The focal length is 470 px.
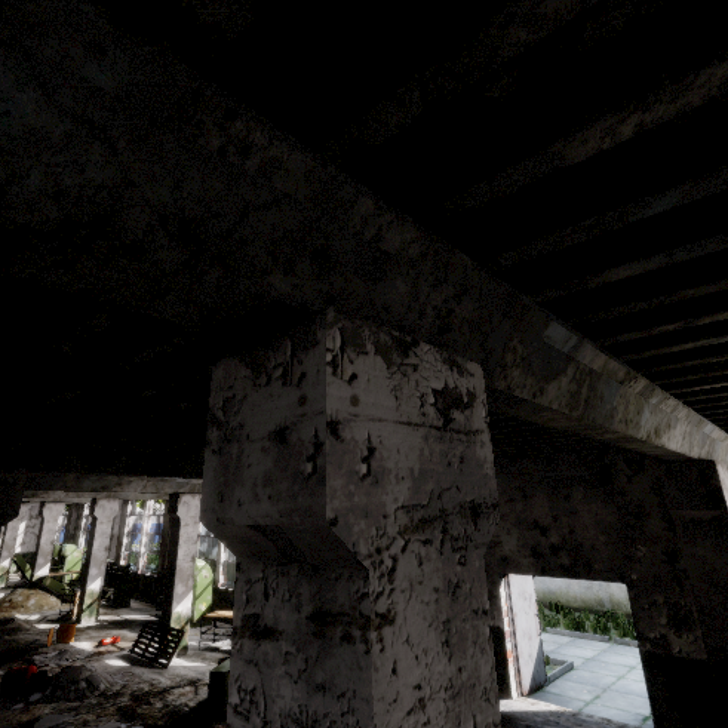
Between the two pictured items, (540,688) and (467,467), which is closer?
(467,467)

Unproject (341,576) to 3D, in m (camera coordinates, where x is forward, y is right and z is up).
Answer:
(1.21, -0.06, -0.52)

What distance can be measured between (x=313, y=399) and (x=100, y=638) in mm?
16989

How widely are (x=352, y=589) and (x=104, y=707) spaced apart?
1105cm

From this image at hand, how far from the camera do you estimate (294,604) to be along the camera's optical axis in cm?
129

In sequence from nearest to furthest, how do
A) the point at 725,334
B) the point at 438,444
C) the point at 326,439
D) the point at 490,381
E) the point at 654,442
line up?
the point at 326,439, the point at 438,444, the point at 490,381, the point at 725,334, the point at 654,442

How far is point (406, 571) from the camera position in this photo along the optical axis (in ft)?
4.12

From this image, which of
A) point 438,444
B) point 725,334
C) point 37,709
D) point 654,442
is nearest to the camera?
point 438,444

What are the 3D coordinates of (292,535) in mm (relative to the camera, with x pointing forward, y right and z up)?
(1210, -181, -432)

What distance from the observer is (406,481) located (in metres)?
1.34

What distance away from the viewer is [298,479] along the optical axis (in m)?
1.17

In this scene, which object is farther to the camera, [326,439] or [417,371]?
[417,371]

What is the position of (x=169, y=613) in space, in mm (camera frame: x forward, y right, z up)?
(12420, -5048, -6446)

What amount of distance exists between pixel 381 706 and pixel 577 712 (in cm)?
1050

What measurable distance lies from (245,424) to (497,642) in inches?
423

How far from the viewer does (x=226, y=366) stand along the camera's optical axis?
1507mm

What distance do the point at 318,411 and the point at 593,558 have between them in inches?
386

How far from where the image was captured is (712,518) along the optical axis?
5.58 metres

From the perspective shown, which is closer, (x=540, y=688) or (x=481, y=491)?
(x=481, y=491)

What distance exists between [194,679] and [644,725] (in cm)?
877

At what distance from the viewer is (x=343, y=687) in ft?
3.74

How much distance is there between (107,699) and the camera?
31.3 ft

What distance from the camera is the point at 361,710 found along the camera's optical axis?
1096mm
